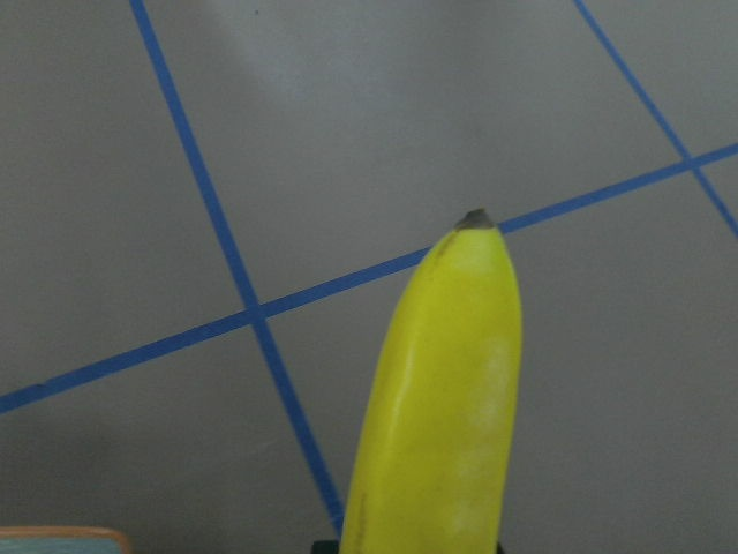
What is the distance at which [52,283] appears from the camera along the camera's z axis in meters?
0.349

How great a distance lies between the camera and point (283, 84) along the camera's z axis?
43.1 cm

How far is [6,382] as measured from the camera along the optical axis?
32.5 centimetres

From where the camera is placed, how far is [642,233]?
0.441m

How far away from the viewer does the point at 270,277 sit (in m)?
0.375

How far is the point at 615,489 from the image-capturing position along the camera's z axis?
14.36 inches

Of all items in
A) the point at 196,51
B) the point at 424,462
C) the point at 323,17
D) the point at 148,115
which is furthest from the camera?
the point at 323,17

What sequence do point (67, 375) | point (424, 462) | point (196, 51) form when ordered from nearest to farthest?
point (424, 462) → point (67, 375) → point (196, 51)

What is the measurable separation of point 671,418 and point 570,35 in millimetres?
354

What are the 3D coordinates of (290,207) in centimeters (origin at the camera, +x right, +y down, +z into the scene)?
(-5.8, -5.3, 39.6)

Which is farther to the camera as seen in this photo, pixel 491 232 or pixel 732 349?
pixel 732 349

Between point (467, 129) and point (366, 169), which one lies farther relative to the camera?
point (467, 129)

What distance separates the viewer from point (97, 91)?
401 millimetres

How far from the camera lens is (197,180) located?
391mm

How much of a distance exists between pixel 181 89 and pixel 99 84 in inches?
2.34

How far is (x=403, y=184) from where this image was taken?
1.374ft

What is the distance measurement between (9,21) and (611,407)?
53.7cm

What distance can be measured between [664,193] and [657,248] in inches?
2.21

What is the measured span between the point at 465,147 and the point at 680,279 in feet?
0.672

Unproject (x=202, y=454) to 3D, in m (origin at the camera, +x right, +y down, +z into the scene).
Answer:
(-0.103, 0.108, 0.330)

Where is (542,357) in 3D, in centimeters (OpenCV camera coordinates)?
(12.6, 5.7, 38.9)

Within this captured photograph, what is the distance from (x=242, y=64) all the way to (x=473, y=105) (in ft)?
0.637

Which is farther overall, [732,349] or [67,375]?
[732,349]
